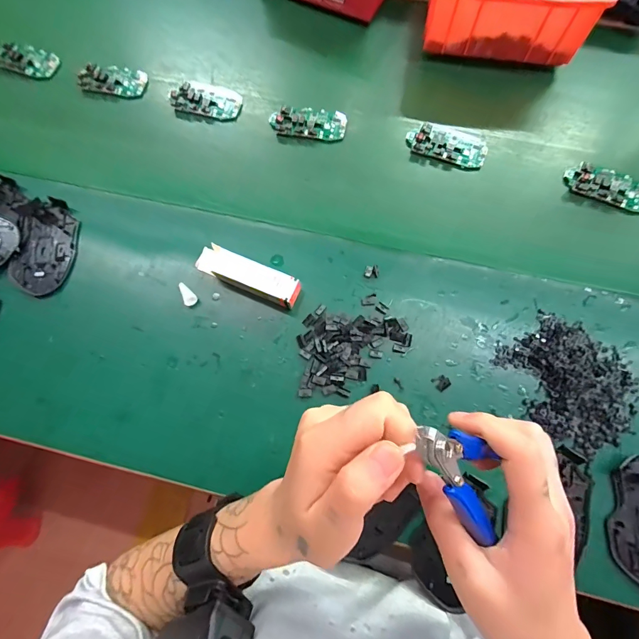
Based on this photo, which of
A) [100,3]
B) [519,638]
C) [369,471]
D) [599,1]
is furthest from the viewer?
[100,3]

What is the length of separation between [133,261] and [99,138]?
23.2 centimetres

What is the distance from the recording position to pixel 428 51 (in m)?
0.49

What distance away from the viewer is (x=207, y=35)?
21.06 inches

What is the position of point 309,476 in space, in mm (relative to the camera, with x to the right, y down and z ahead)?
(-5, 79, 183)

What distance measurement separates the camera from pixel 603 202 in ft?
1.42

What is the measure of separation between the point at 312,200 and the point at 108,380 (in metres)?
0.32

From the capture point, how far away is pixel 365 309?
403mm

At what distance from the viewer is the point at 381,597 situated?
0.33 meters

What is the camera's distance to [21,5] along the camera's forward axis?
2.123ft

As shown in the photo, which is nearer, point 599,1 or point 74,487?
point 599,1

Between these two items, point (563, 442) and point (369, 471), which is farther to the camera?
point (563, 442)

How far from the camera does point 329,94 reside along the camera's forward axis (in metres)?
0.49

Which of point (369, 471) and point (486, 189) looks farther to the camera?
point (486, 189)

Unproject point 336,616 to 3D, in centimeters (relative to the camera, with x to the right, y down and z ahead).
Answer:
(1.4, 24.5, 30.0)

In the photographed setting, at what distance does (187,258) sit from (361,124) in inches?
11.03

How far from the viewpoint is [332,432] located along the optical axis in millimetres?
182

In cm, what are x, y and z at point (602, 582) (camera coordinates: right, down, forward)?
(26.2, 24.4, 33.8)

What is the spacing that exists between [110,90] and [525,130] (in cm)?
55.8

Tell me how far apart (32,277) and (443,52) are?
23.16 inches

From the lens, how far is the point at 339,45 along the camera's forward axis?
51.8 cm

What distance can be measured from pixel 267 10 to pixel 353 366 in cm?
54.1

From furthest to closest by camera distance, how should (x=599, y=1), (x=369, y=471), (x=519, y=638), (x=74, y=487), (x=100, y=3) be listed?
1. (x=74, y=487)
2. (x=100, y=3)
3. (x=599, y=1)
4. (x=519, y=638)
5. (x=369, y=471)
